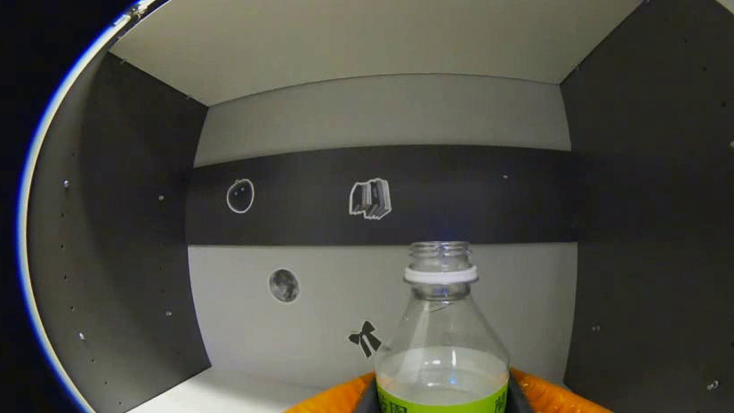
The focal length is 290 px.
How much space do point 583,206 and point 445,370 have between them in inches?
10.02

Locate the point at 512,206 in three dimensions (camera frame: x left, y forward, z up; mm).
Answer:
(-150, 269, 2)

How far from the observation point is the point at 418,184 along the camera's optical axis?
29.5cm

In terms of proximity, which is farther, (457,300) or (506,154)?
(506,154)

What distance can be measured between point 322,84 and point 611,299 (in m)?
0.425

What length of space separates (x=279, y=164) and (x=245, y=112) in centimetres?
12.2

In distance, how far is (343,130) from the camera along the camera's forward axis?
32.4 cm

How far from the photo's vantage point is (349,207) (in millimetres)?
308

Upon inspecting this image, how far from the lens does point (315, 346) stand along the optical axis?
30.3cm

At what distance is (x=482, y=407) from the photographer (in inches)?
3.16

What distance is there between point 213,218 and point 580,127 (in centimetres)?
46.4

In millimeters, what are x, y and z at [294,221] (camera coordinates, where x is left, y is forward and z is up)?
(83, 320, -17)

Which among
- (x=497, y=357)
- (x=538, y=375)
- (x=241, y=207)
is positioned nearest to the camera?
(x=497, y=357)

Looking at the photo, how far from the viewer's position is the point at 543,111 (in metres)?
0.278

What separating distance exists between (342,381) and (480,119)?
0.393 metres

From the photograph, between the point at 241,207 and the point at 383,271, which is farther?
the point at 241,207

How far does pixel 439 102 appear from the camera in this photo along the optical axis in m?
0.305

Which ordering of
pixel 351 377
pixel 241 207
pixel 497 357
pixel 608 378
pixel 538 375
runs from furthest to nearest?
1. pixel 241 207
2. pixel 351 377
3. pixel 538 375
4. pixel 608 378
5. pixel 497 357

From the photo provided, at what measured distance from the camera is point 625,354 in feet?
0.408

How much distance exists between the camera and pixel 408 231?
0.290 metres

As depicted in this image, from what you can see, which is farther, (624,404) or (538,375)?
(538,375)

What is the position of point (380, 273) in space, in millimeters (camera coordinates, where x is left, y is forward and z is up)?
(-13, 294, -80)

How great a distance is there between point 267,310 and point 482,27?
42.5cm
